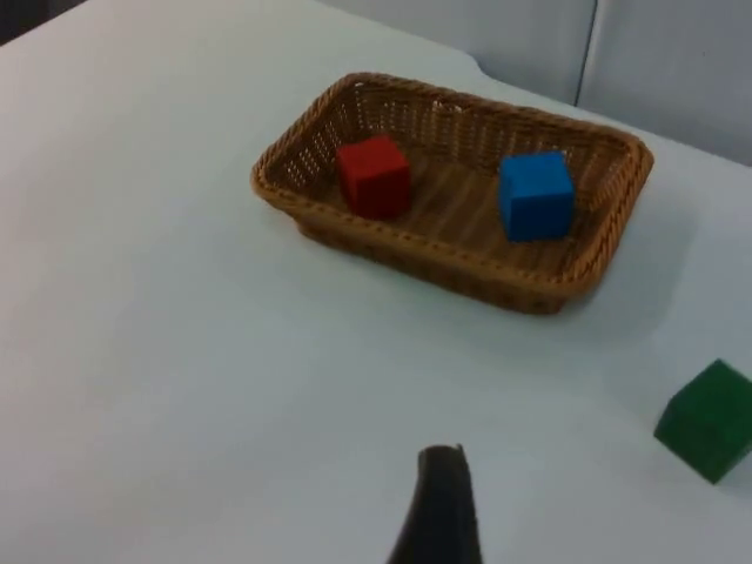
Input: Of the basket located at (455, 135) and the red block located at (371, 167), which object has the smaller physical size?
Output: The red block
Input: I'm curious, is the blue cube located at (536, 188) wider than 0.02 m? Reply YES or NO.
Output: YES
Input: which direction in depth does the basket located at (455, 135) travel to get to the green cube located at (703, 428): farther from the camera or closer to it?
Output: Closer
